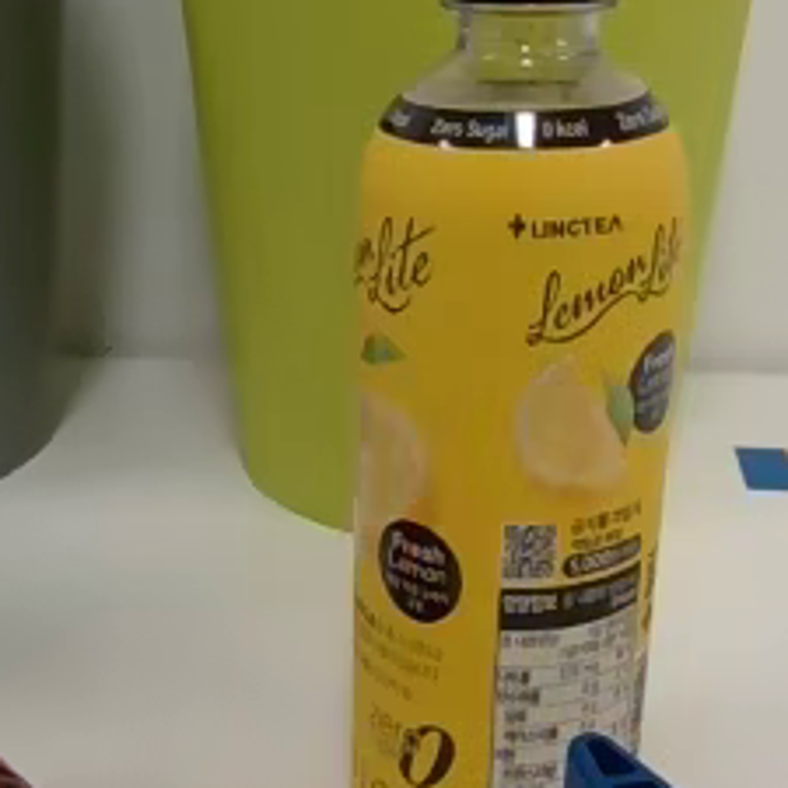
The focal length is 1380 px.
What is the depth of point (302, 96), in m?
0.41
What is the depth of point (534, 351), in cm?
24.7
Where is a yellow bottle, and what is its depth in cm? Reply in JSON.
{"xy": [520, 264], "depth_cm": 24.1}
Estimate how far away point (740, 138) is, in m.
0.57
